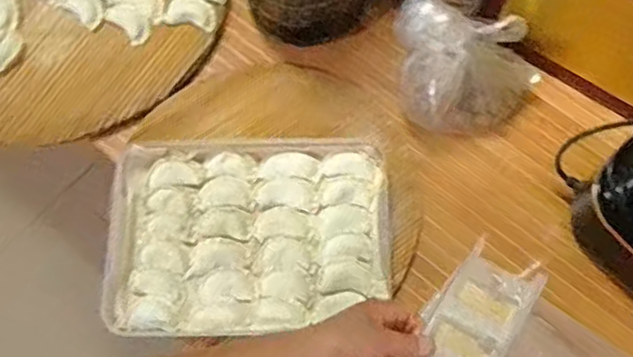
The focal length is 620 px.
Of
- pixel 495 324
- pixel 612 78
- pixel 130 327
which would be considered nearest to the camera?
pixel 495 324

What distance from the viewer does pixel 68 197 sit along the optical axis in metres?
1.565

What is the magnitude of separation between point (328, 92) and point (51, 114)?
344 millimetres

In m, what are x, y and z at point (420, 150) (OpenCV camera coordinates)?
(0.124, -0.034, 0.739)

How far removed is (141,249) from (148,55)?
0.258 m

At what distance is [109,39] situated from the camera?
31.77 inches

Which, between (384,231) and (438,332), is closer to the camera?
(438,332)

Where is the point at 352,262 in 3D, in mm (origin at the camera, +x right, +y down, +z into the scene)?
(40, 92, 680)

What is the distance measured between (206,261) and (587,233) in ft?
1.447

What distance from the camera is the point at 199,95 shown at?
0.782m

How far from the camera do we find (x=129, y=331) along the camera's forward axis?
2.165 ft

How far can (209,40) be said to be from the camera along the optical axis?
80.7cm

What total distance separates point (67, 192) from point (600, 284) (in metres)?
1.275

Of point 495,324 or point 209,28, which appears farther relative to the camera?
point 209,28

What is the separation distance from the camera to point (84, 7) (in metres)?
0.821

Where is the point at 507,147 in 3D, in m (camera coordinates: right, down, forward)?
(0.233, -0.038, 0.751)

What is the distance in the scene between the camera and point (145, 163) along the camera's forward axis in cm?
72.1

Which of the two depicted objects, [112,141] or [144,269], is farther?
[112,141]

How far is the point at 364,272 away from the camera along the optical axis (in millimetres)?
676

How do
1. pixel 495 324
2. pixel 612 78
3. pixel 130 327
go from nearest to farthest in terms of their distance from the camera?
pixel 495 324, pixel 130 327, pixel 612 78

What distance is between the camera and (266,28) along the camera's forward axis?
0.809 m

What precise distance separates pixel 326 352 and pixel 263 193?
0.277 meters

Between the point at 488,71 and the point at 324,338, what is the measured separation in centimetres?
39.4
